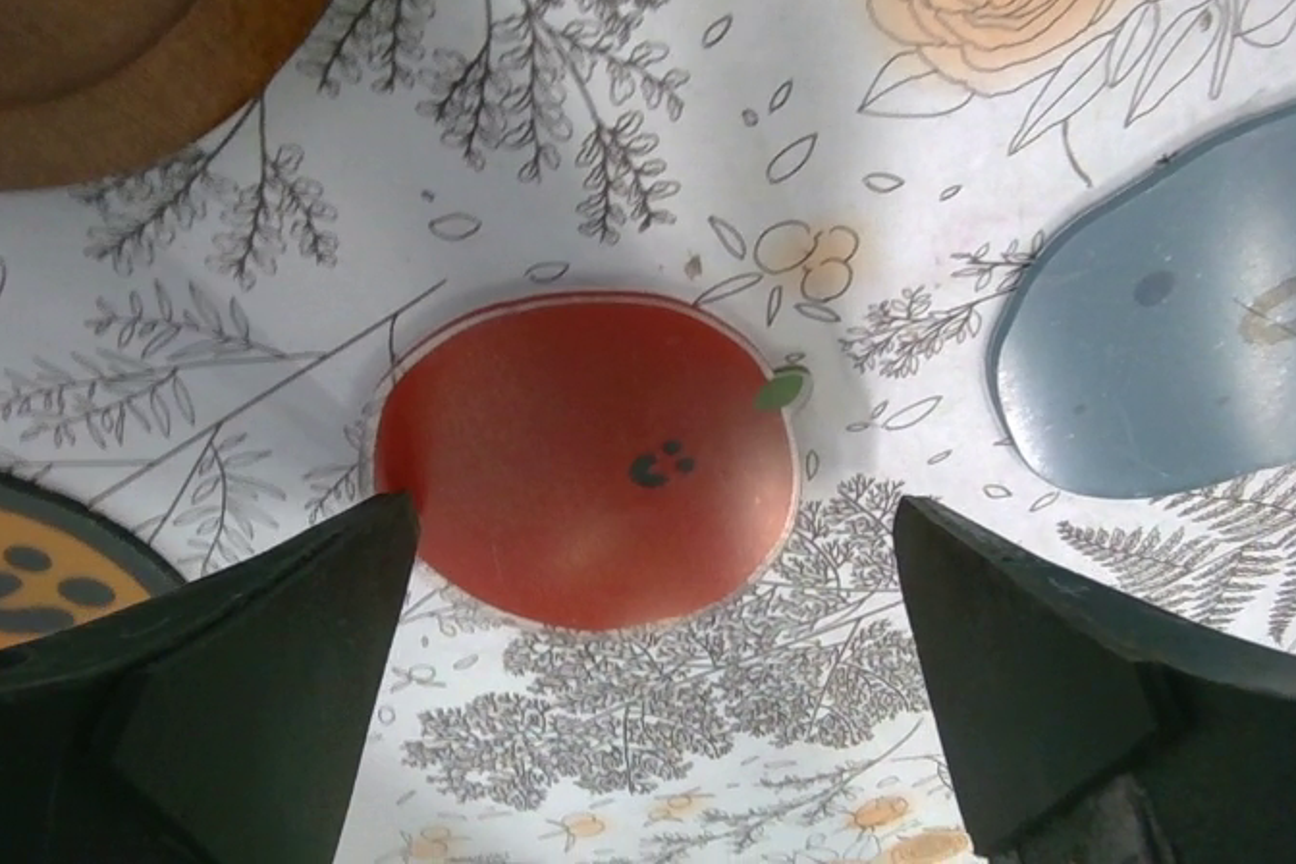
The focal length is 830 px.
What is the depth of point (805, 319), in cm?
13.8
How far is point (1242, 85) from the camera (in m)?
0.120
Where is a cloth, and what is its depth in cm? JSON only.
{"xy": [614, 151], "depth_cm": 11.7}
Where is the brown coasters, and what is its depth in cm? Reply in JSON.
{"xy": [35, 35], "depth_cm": 9.2}
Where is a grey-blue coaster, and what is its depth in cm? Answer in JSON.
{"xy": [1241, 296], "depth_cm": 14.3}
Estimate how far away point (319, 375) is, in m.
0.136
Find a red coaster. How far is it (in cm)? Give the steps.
Pixel: (583, 459)
Endpoints: (374, 454), (798, 468)
Apparent size = √((798 − 374)² + (468 − 454)²) = 424 px
True size ≈ 7.8 cm
Depth = focal length × true size / apparent size = 830 × 7.8 / 424 = 15.3 cm
